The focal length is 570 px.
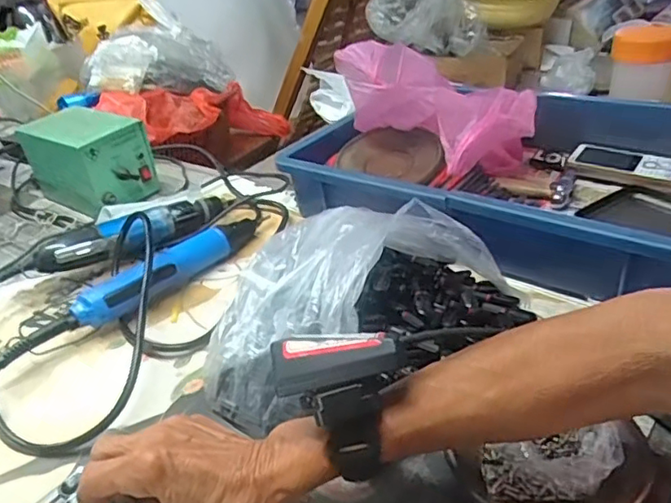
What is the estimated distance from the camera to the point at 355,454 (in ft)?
0.986

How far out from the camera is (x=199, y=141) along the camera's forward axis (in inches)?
40.06

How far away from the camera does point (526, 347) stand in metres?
0.287

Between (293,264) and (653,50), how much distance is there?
19.33 inches

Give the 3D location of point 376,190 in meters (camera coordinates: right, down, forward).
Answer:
(0.039, -0.059, 0.549)

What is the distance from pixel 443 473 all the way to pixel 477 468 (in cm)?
2.2

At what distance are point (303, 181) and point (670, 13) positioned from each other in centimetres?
97.7

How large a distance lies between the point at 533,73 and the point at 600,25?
0.223 metres

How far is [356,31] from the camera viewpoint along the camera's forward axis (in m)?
1.265

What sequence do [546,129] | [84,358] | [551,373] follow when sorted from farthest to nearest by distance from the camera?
[546,129] > [84,358] > [551,373]

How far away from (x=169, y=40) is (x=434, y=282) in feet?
2.571

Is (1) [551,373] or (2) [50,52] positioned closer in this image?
(1) [551,373]

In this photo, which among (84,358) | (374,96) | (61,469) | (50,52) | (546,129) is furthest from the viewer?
(50,52)

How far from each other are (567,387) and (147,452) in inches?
8.55

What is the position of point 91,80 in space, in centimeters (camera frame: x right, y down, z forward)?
(-39.8, -27.8, 93.1)

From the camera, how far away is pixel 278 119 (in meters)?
1.129

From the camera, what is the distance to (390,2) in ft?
3.020

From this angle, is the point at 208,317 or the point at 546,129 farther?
the point at 546,129

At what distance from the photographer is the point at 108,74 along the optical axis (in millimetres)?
947

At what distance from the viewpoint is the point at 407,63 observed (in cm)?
61.0

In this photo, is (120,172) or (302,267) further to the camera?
(120,172)

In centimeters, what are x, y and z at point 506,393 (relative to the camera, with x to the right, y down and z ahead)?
(8.3, 6.9, 28.2)

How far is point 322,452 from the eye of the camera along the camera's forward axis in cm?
30.6
